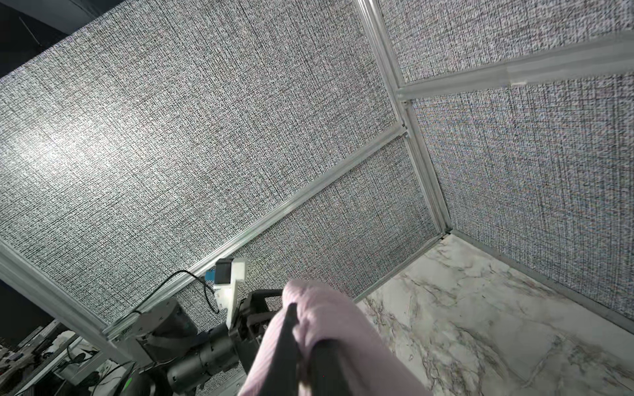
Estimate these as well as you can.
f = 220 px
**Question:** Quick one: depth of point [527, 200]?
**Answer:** Roughly 0.487 m.

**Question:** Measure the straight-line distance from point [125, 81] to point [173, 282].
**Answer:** Roughly 0.475 m.

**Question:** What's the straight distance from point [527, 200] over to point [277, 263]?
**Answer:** Roughly 0.646 m.

